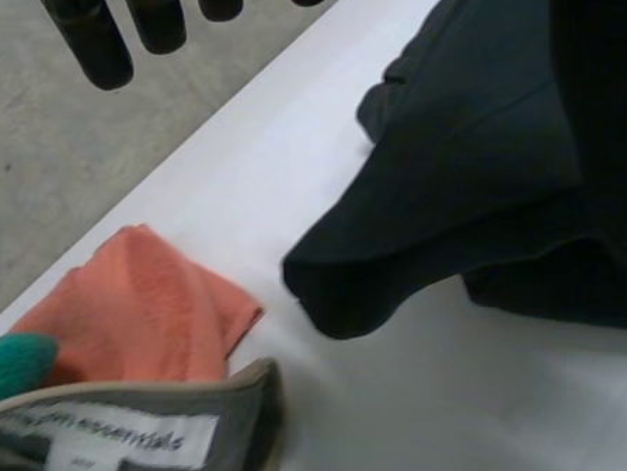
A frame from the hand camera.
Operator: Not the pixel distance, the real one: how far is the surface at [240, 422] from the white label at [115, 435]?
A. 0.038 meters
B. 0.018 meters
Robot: A
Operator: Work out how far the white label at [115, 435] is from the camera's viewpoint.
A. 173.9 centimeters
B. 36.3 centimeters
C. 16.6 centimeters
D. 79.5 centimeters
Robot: C
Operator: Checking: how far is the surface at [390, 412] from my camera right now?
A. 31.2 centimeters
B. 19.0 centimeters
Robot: B
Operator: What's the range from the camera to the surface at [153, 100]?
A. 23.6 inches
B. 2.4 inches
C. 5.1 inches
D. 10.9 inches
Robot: A
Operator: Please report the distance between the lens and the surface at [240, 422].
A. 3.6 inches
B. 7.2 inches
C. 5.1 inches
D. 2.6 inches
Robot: B
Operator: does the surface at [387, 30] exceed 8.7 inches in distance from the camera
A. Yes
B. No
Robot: A
